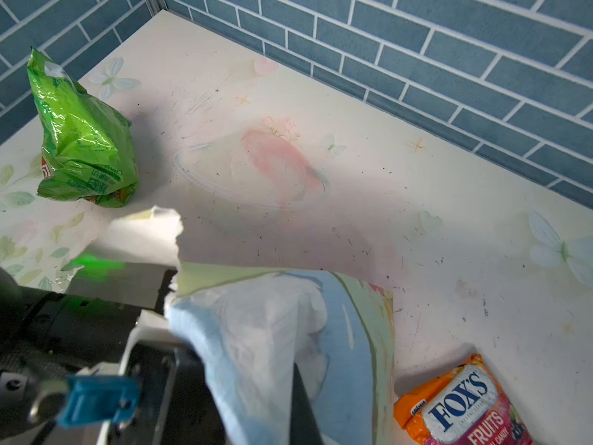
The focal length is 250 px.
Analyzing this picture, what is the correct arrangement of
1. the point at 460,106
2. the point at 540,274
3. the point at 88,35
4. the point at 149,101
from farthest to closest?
1. the point at 88,35
2. the point at 149,101
3. the point at 460,106
4. the point at 540,274

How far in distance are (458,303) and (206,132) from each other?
0.482 metres

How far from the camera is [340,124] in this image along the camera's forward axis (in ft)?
1.568

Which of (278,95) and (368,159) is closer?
(368,159)

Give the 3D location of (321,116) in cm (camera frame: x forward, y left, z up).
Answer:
(48.3, -4.5, 18.4)

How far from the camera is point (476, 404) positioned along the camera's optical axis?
0.931 ft

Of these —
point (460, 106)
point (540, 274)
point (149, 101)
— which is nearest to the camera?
point (540, 274)

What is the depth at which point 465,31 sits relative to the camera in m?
0.364

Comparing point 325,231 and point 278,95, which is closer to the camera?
point 325,231

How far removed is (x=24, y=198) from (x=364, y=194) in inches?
22.87

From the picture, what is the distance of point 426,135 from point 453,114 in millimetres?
48

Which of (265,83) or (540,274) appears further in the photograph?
(265,83)

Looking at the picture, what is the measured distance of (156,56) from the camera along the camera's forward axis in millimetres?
533

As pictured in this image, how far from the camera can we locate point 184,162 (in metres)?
0.434

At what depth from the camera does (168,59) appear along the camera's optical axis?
531 millimetres

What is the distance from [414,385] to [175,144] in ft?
1.676

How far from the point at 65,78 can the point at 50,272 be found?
262 mm

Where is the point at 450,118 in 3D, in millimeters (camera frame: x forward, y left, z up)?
(462, -264, 167)

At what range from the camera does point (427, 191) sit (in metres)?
0.432

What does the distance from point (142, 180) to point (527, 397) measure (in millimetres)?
624

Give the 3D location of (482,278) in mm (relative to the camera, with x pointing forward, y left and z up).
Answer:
(382, -266, -76)

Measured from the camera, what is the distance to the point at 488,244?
15.85 inches

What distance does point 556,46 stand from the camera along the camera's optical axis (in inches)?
13.02
